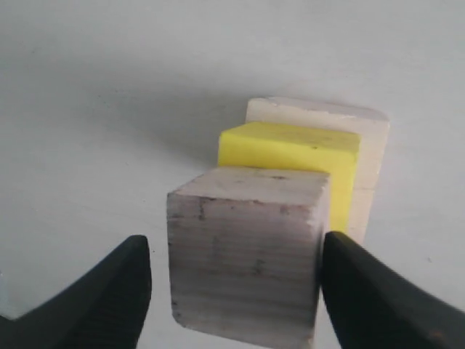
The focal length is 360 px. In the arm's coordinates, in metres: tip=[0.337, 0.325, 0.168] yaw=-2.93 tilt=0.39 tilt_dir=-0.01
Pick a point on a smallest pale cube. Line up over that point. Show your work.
Smallest pale cube: pixel (248, 227)
Spot straight below the gripper: (235, 260)
Error right in the image ≈ 0.004 m
Error up in the image ≈ 0.013 m
Image right, in the arm's axes = (cos(yaw), sin(yaw)) = (cos(-2.93), sin(-2.93)) = (-0.978, -0.210)
Image up, in the arm's axes = (-sin(yaw), cos(yaw)) = (0.210, -0.978)
Move = error right × image right + error up × image up = 0.004 × (-0.978, -0.210) + 0.013 × (0.210, -0.978) = (-0.001, -0.014) m
Target = tip + move = (0.337, 0.325) + (-0.001, -0.014) = (0.336, 0.311) m
Length of the move = √((-0.001)² + (-0.014)²) = 0.014 m
Lined up already (within 0.02 m)? 0.014 < 0.02, so yes
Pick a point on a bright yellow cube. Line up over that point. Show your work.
Bright yellow cube: pixel (254, 145)
Spot straight below the gripper: (235, 260)
Error right in the image ≈ -0.009 m (measured parallel to the ground, though from here the point appears right of the landing spot)
Error up in the image ≈ 0.029 m
Image right, in the arm's axes = (cos(yaw), sin(yaw)) = (cos(-2.93), sin(-2.93)) = (-0.978, -0.210)
Image up, in the arm's axes = (-sin(yaw), cos(yaw)) = (0.210, -0.978)
Move = error right × image right + error up × image up = -0.009 × (-0.978, -0.210) + 0.029 × (0.210, -0.978) = (0.015, -0.026) m
Target = tip + move = (0.337, 0.325) + (0.015, -0.026) = (0.352, 0.299) m
Length of the move = √(0.015² + (-0.026)²) = 0.030 m
Lined up already (within 0.02 m)? 0.030 ≥ 0.02, so no
